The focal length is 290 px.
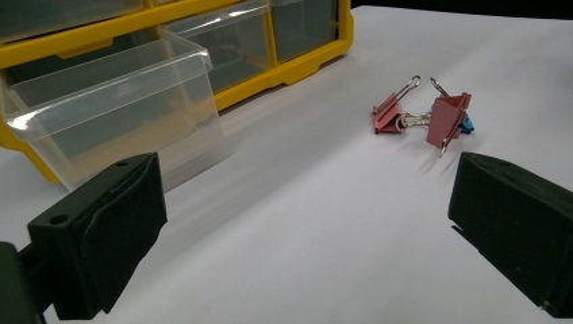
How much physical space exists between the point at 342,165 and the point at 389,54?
0.26 metres

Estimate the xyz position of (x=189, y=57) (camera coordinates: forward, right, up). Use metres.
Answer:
(0.196, -0.065, 0.070)

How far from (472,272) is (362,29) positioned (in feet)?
1.55

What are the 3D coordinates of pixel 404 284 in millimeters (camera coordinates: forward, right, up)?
(161, 65, -68)

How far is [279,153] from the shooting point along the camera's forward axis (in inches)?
10.49

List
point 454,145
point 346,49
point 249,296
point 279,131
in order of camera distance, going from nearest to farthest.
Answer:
point 249,296
point 454,145
point 279,131
point 346,49

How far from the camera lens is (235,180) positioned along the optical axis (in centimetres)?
24.4

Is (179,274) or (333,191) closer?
(179,274)

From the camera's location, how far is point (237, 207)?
220mm

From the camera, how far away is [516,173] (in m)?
0.07

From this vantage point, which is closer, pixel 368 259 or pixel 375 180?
pixel 368 259

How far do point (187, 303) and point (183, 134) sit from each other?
12.0cm

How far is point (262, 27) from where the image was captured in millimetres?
327

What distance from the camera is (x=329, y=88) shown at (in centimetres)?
35.6

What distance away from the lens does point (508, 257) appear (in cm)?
6.8

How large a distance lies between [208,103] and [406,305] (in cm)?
18.7

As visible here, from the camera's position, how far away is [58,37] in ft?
0.70
